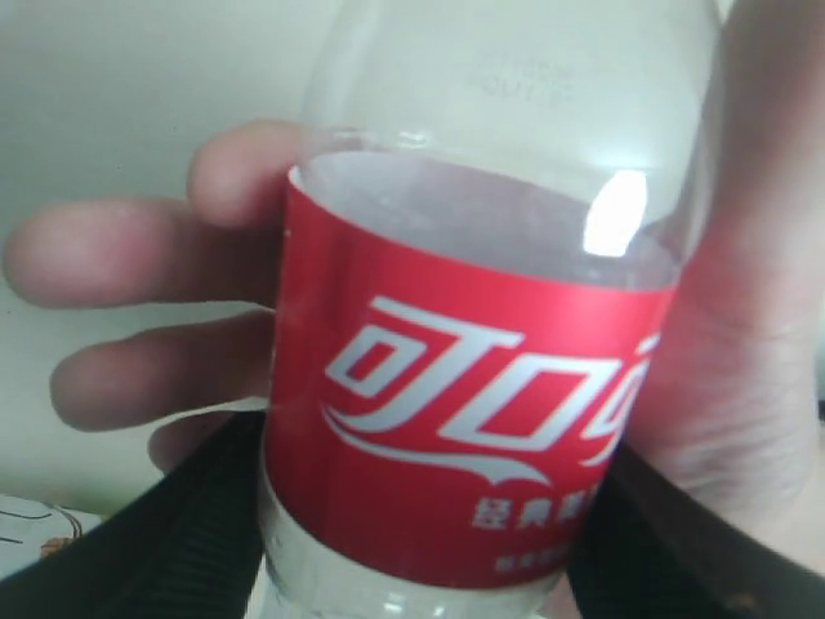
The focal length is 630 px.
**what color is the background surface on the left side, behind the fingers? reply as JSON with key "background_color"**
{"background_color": "pale greenish gray"}

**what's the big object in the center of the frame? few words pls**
clear plastic Coca-Cola bottle

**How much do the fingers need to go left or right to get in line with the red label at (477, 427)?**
Right: 0.9 cm.

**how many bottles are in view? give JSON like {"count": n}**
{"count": 1}

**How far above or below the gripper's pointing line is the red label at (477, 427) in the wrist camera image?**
Up: 2.7 cm.

